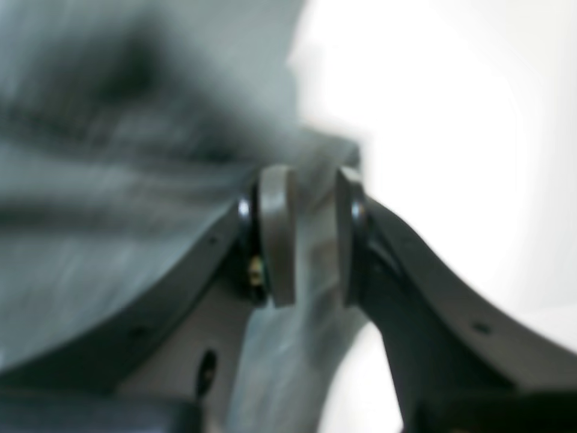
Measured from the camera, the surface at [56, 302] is 5.5 in away.
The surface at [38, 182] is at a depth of 5.7 in.
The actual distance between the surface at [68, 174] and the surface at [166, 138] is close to 1.7 in.
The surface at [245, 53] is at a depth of 6.4 in.
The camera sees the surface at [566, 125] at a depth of 7.9 in.
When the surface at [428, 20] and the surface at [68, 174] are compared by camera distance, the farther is the surface at [428, 20].
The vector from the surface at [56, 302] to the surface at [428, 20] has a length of 9.2 in.
